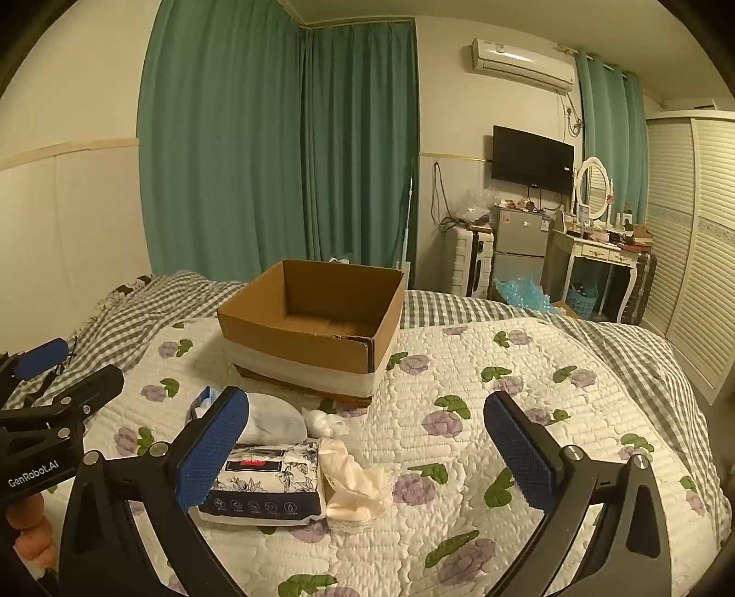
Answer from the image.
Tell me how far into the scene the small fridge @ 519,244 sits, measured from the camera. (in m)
Roughly 1.646 m from the viewpoint.

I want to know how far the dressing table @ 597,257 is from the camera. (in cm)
Looks like 150.8 cm.

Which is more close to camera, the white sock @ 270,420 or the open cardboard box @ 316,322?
That would be the white sock.

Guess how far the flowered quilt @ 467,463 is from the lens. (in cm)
That's 25.0 cm.

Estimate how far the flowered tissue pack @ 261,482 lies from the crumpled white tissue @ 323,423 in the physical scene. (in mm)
About 121 mm.

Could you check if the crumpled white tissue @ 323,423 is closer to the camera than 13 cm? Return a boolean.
False

